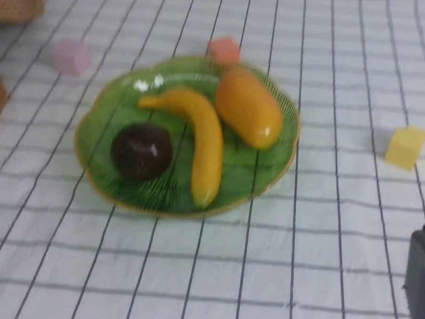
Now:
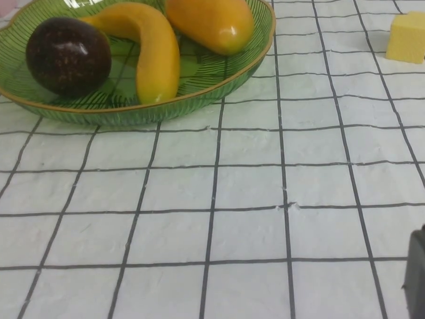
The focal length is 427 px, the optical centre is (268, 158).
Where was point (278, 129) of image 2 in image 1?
[292, 229]
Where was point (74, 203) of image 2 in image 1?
[143, 284]
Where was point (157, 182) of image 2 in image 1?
[200, 271]
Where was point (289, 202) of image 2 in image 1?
[294, 301]
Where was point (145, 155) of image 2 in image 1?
[193, 244]
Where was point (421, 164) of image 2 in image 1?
[393, 277]
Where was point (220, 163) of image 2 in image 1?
[246, 259]
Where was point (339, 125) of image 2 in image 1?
[338, 230]
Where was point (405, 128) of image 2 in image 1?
[387, 239]
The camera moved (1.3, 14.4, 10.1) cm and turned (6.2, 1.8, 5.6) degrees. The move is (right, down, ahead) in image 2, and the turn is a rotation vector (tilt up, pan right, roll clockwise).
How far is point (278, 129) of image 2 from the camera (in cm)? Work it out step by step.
Match in image 1: (292, 229)
Lens distortion: small
With the camera's turn undone = (292, 229) rotated by (-6.2, -1.8, -5.6) degrees = (288, 275)
Parallax in y = 275 - 129 = 146 px
Pixels from centre = 275 - 158 = 117 px
Depth = (focal length * move down - pixels from centre * move ahead) / parallax = (427 * 14.4 - 117 * 10.1) / 146 = (6148.8 - 1181.7) / 146 = 4967.1 / 146 = 34.0 cm
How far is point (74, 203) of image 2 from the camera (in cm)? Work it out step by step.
Match in image 1: (143, 284)
Lens distortion: small
With the camera's turn undone = (143, 284) rotated by (-6.2, -1.8, -5.6) degrees = (139, 351)
Parallax in y = 351 - 203 = 148 px
Pixels from centre = 351 - 158 = 193 px
Depth = (focal length * move down - pixels from centre * move ahead) / parallax = (427 * 14.4 - 193 * 10.1) / 148 = (6148.8 - 1949.3) / 148 = 4199.5 / 148 = 28.4 cm
